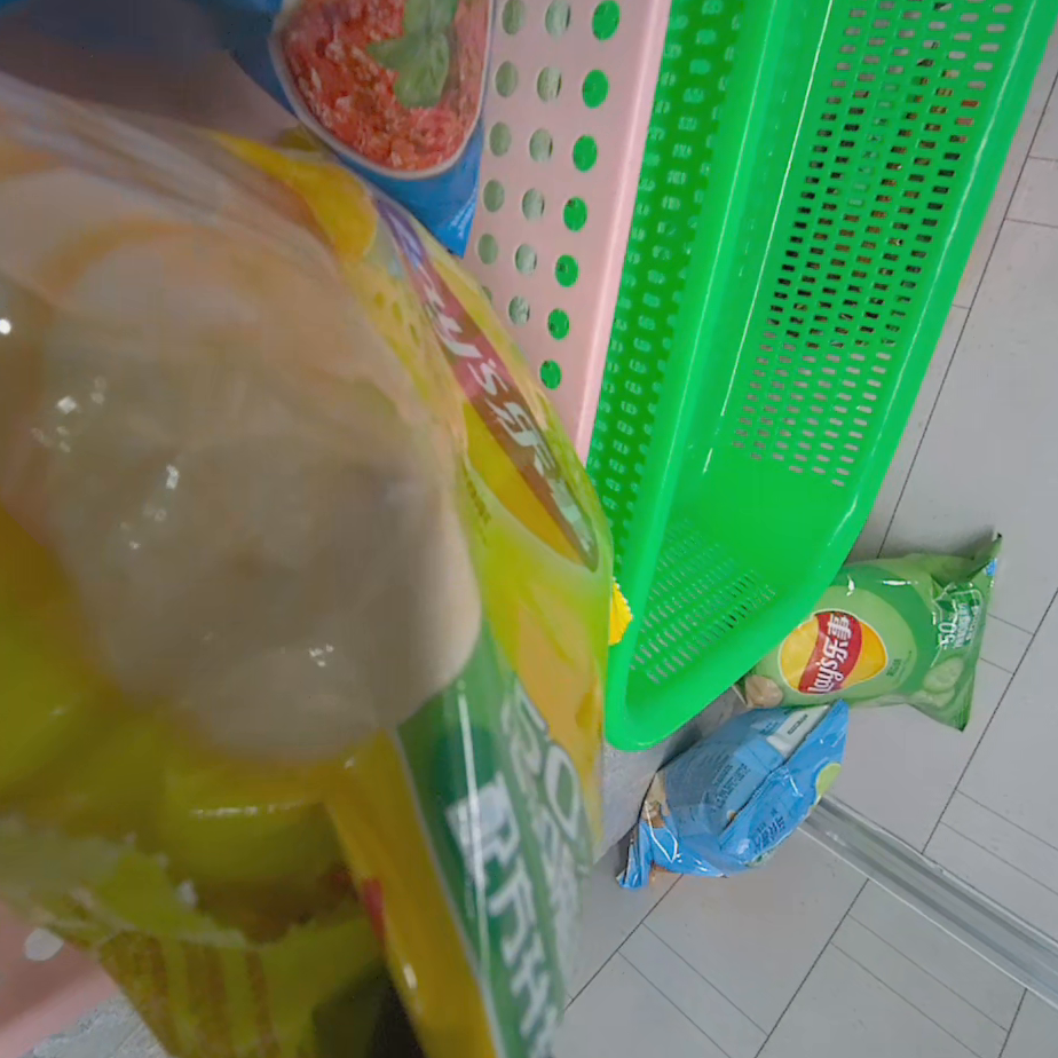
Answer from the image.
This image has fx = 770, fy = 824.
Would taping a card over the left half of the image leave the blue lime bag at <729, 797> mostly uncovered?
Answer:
yes
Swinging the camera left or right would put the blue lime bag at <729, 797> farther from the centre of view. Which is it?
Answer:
left
